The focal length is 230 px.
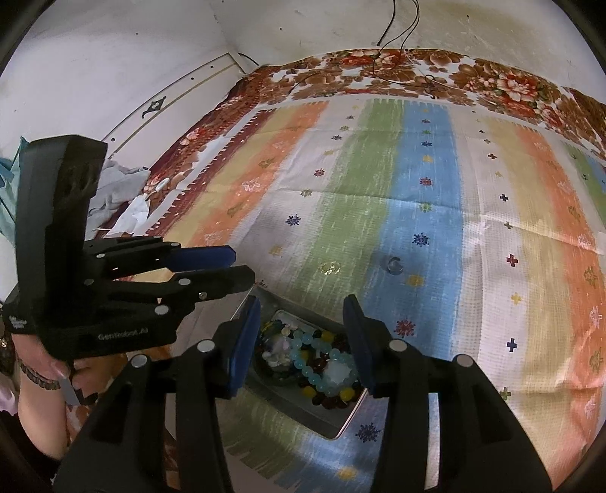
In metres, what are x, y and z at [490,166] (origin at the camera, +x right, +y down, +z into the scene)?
(0.341, -0.144, 0.302)

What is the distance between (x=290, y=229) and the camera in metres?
0.349

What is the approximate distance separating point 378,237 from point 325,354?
165 millimetres

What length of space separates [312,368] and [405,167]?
34.0 cm

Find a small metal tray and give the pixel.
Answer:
(341, 422)

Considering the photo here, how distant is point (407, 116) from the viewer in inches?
17.90

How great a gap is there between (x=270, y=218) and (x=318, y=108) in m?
0.421

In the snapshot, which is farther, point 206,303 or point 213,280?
point 206,303

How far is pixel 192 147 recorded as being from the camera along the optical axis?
2.253ft

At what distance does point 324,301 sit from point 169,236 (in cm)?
34.9

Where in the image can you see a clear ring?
(394, 263)

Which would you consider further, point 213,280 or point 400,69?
point 400,69

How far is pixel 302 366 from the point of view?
0.681 ft

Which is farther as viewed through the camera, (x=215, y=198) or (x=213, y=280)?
(x=215, y=198)

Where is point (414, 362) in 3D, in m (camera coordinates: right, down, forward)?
(0.039, 0.040, 0.066)

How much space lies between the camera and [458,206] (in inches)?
11.19

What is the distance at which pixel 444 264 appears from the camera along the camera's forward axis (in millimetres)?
246

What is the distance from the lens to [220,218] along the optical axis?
41.3 centimetres

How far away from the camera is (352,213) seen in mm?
334
